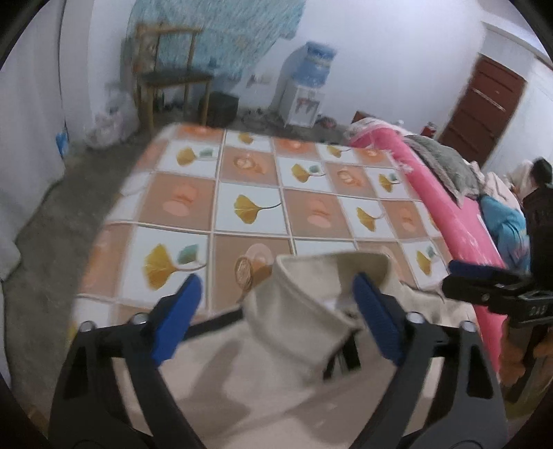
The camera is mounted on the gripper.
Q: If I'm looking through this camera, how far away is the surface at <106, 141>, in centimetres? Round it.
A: Around 90 cm
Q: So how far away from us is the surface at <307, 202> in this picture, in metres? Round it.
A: Around 0.33 m
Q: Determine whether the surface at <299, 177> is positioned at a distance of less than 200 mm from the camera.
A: No
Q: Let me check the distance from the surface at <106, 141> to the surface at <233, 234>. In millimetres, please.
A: Around 1275 mm
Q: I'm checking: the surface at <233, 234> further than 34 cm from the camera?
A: No
